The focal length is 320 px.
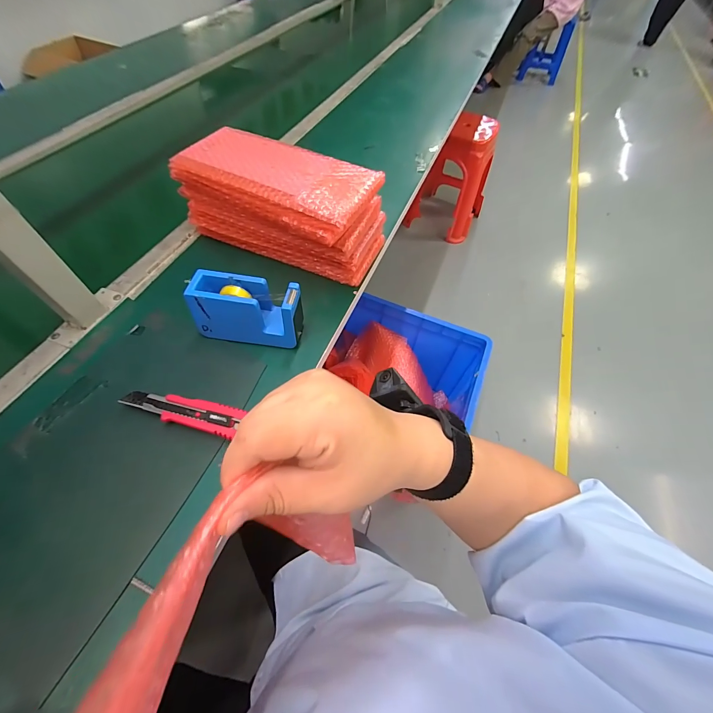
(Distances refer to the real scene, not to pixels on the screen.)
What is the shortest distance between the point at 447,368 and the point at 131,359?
0.936 m

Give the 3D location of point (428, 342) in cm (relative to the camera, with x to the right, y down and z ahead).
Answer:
(23.5, -4.4, 105.7)

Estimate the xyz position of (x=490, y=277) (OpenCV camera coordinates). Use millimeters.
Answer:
(626, -364, 1513)

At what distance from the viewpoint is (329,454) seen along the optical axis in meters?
0.152

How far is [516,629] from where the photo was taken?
0.638 feet

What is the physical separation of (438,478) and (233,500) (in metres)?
0.124

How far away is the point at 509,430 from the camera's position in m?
1.186

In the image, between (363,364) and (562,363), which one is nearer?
(363,364)

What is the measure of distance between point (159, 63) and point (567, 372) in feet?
5.860

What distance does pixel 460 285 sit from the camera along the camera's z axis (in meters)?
1.558

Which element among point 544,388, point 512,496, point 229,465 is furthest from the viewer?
point 544,388

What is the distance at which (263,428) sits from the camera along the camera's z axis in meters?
0.145

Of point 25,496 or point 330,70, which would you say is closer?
point 25,496

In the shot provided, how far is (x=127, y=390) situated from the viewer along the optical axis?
379mm

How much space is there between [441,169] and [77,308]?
1.851 metres

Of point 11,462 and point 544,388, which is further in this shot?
point 544,388

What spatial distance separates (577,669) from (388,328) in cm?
93.5

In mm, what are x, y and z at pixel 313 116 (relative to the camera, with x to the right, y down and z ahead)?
(-108, -607, 818)

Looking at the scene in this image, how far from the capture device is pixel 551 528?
0.232 metres

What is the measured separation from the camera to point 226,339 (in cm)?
42.5

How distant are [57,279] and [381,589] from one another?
0.568 metres

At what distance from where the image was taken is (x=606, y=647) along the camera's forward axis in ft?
0.510

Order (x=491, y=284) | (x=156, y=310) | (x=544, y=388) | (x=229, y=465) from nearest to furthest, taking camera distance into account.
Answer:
(x=229, y=465) → (x=156, y=310) → (x=544, y=388) → (x=491, y=284)
